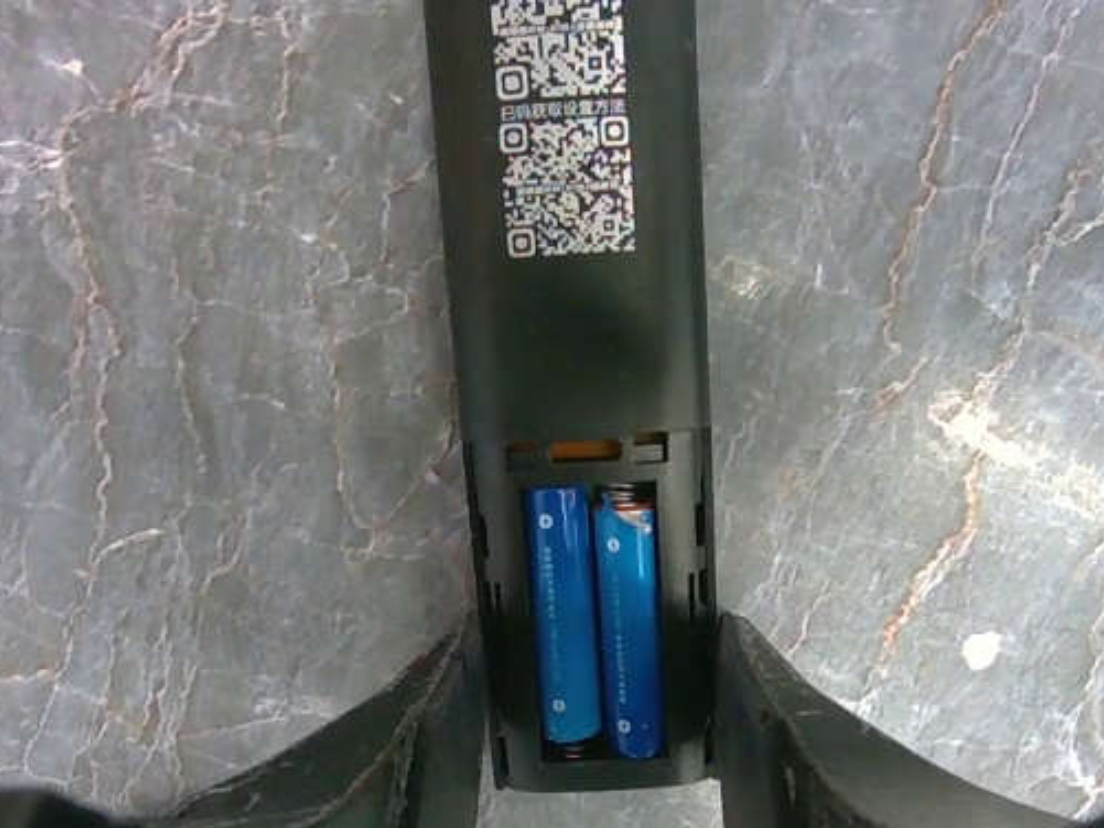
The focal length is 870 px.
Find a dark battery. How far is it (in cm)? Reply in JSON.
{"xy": [629, 582], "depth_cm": 13.7}
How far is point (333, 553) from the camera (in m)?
0.149
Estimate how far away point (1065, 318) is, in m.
0.143
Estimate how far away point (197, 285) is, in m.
0.141
